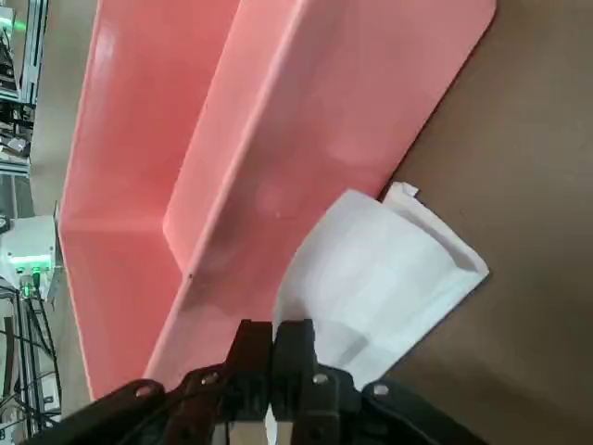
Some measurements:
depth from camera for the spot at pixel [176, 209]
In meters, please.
Approximately 0.382 meters.
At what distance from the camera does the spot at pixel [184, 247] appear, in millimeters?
Approximately 364 millimeters.
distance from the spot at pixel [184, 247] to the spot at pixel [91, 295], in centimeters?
Approximately 9.5 centimeters.
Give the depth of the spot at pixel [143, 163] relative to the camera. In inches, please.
Approximately 13.8 inches.
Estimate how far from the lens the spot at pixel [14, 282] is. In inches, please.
Approximately 32.0 inches.
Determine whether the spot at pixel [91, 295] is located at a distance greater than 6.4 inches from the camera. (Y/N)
Y.
